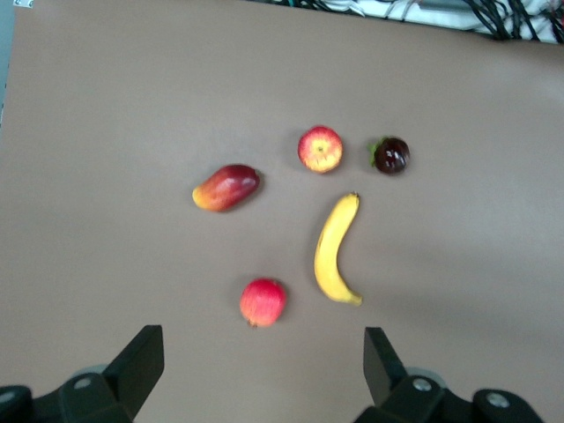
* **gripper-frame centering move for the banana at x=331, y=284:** right: 9 centimetres; down: 9 centimetres
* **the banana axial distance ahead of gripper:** 41 centimetres
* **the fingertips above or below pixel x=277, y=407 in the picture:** above
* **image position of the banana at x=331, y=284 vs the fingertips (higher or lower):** higher
